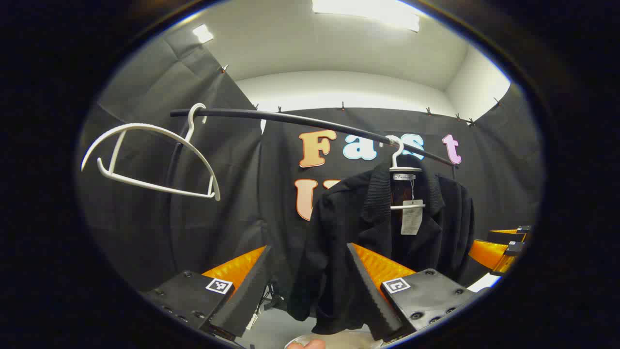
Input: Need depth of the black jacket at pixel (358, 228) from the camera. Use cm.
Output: 30.1cm
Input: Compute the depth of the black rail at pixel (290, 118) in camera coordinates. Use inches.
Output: 11.5in
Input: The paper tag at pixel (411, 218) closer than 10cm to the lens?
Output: no
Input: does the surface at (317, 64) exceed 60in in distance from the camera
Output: yes
